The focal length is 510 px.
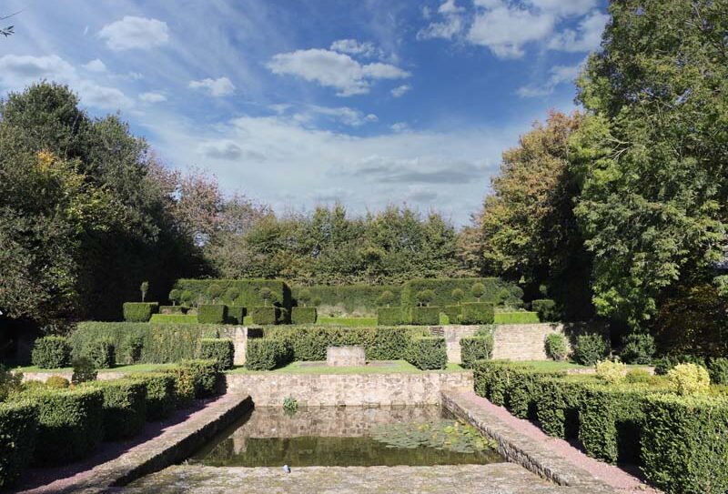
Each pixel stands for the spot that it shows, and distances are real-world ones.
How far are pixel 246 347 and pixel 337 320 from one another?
680 cm

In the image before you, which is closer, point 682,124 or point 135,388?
point 135,388

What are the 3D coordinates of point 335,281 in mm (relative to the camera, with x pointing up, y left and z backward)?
(-2216, 1837, -32531)

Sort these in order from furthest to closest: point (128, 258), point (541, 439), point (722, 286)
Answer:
1. point (128, 258)
2. point (722, 286)
3. point (541, 439)

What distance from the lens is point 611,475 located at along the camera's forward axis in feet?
21.7

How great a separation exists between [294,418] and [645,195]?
1186cm

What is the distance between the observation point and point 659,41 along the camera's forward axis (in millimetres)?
14836

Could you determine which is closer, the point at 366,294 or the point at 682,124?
the point at 682,124

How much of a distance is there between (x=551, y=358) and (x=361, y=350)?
8022 millimetres

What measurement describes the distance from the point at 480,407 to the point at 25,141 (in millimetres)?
21585

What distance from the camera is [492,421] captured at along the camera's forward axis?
400 inches

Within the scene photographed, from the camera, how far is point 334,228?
35.8m

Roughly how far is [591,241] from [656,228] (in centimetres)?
187

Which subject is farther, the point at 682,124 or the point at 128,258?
the point at 128,258

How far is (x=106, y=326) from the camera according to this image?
62.6 feet

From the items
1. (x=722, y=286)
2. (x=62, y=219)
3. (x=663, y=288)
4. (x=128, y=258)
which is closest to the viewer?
(x=722, y=286)

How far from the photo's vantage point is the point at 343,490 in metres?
6.14

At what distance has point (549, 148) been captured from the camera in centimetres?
2661

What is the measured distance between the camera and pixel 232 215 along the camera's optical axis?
40.0m

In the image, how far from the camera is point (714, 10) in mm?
14023

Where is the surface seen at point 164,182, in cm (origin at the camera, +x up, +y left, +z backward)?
(414, 1280, -3253)

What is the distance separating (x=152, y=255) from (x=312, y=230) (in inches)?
468

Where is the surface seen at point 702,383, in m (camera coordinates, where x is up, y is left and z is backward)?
(-1.84, -4.58, -6.85)
